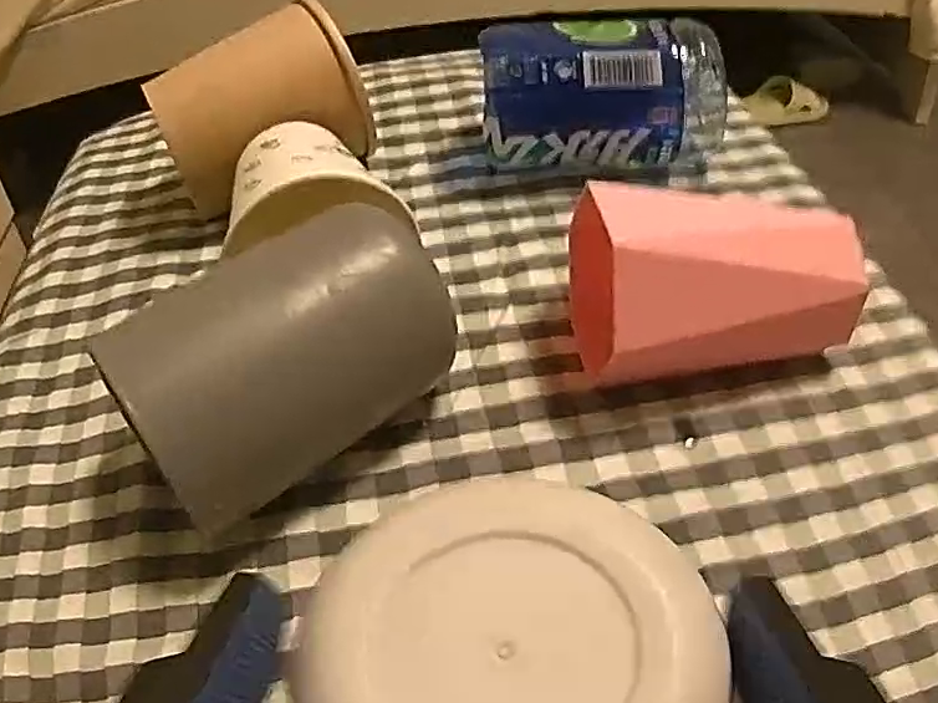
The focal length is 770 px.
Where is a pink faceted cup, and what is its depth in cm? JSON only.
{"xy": [717, 297], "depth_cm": 23.3}
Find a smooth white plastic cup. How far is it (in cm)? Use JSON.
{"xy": [511, 689], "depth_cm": 10.1}
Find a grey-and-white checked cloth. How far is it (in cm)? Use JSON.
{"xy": [841, 521], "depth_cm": 22.8}
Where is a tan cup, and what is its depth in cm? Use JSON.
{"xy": [263, 111], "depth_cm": 30.0}
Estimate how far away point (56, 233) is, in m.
0.341
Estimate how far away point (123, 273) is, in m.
0.317
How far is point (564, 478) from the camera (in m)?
0.243
